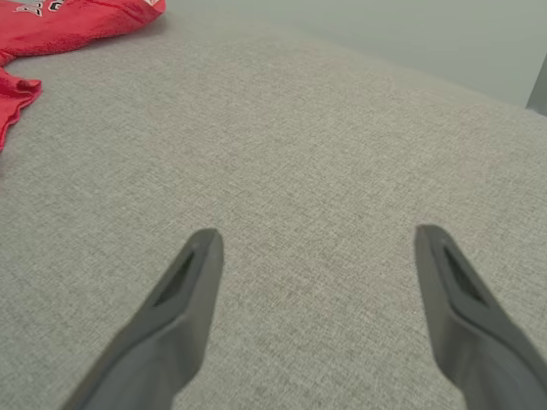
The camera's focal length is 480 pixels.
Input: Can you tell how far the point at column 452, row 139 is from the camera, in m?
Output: I'd say 0.328 meters.
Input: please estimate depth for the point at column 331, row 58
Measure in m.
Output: Close to 0.442 meters.
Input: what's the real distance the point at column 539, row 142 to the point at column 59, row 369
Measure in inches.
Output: They're about 13.0 inches apart.
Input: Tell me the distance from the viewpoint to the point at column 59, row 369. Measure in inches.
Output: Depth: 7.7 inches.
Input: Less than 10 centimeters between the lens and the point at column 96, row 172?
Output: no
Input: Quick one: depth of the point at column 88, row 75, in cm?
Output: Maybe 38.0 centimeters.
